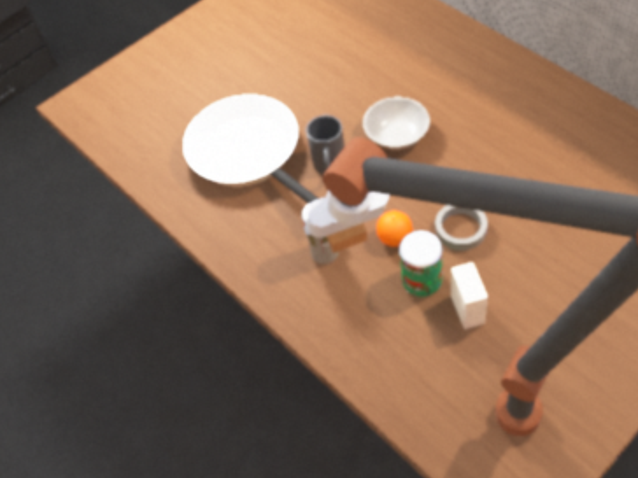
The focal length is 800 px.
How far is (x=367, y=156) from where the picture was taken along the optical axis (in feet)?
3.031

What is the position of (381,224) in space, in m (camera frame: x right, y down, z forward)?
(0.117, -0.027, 1.494)

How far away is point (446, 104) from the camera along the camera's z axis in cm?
171.7

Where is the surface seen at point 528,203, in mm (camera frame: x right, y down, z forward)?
(215, -36, 816)

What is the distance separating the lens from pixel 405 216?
59.06 inches

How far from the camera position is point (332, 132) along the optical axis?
163.4cm

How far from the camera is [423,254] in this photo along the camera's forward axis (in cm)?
138.0

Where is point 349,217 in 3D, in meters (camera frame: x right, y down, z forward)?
(0.040, -0.027, 1.023)

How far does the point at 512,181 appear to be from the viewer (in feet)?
2.728

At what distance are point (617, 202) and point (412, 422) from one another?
66.6cm

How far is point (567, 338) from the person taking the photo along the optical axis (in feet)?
3.280

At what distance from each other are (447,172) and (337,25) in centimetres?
112.6

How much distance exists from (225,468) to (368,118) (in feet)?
3.385

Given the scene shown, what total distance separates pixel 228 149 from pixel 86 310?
3.270ft

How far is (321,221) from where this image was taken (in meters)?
1.049

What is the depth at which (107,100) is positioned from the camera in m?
1.845
